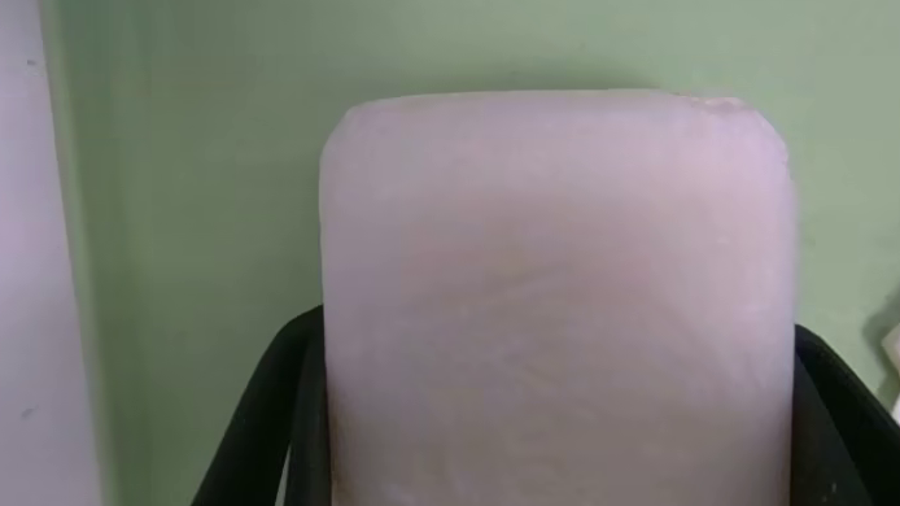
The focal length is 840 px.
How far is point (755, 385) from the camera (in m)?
0.11
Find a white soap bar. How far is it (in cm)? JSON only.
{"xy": [562, 222], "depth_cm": 10.7}
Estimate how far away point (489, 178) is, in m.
0.11
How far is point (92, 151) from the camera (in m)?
0.14
